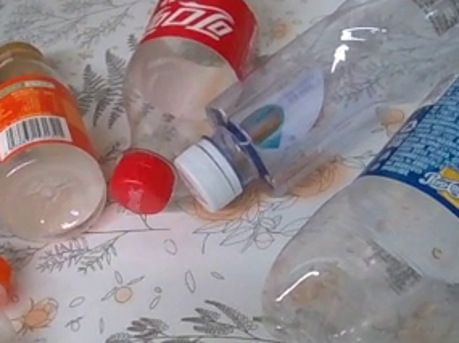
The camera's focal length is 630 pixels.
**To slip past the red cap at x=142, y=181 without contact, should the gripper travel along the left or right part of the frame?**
Right.

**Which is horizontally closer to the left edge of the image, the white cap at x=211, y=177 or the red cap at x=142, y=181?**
The red cap.

